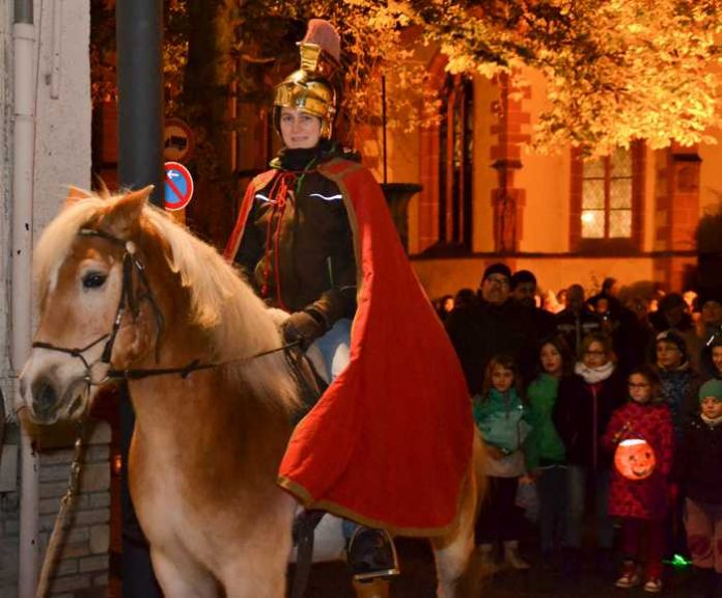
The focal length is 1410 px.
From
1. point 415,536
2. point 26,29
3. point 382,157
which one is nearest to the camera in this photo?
point 415,536

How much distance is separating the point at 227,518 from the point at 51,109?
347cm

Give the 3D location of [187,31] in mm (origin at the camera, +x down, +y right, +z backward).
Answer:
(-3555, -2312, -18734)

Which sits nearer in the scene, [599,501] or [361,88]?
[599,501]

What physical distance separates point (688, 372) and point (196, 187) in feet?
26.8

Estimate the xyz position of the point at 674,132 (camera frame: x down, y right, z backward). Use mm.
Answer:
(-2208, 4162, -18672)

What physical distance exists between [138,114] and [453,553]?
251cm

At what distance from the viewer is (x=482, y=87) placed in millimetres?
29359

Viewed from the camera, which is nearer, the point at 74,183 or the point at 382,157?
the point at 74,183

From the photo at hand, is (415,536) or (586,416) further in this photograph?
(586,416)

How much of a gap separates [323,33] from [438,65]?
22.9 metres

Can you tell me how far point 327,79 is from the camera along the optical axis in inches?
242

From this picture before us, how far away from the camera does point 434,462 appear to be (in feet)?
19.3

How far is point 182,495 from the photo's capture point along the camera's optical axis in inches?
208

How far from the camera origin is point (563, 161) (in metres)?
29.7

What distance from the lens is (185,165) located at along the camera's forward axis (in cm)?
1460

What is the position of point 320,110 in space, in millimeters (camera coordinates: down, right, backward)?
(-801, -174, -5992)

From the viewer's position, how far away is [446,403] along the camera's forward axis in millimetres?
6051

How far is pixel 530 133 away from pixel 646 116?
1063cm

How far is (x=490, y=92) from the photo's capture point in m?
29.3

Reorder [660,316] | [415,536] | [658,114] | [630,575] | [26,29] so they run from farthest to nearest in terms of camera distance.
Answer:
[658,114] > [660,316] > [630,575] > [26,29] > [415,536]

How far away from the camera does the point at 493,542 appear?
10641 millimetres

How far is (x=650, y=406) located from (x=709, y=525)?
36.3 inches
